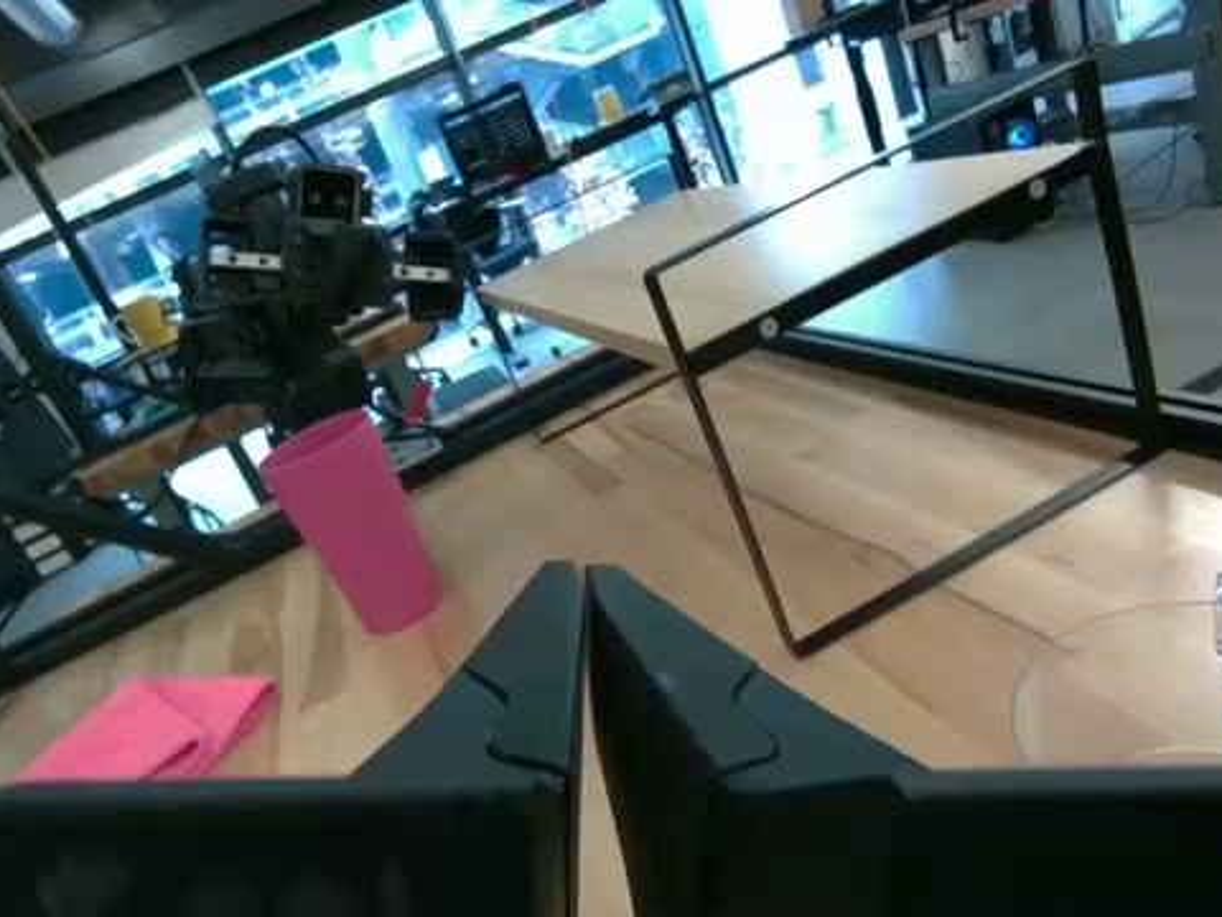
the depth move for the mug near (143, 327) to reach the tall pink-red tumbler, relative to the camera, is closer
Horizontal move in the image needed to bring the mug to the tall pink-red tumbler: right.
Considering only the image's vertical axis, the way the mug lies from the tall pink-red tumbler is up.
